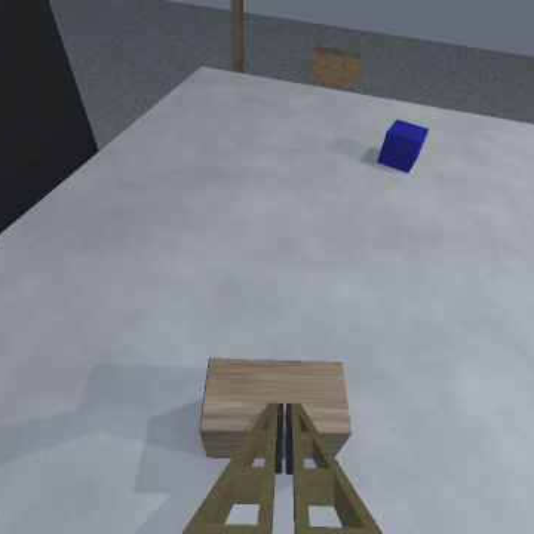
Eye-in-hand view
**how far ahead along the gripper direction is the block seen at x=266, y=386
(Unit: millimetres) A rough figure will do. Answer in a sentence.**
To be level with the block seen at x=266, y=386, the gripper must still advance 8 mm.

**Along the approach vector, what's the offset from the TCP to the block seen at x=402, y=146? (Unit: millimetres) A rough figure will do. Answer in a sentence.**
The approach depth from the fingertips to the block seen at x=402, y=146 is about 193 mm.

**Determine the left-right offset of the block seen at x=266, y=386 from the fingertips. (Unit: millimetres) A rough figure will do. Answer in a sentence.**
The side offset from the fingertips to the block seen at x=266, y=386 works out to 8 mm left.

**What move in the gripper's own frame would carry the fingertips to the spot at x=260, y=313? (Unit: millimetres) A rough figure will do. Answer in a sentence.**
In gripper coordinates, the offset from the fingertips to the spot at x=260, y=313 is 16 mm left, 28 mm up and 81 mm forward.

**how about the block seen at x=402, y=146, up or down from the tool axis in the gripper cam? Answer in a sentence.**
For the fingers to point right at the block seen at x=402, y=146, the wrist-cam view says move up.

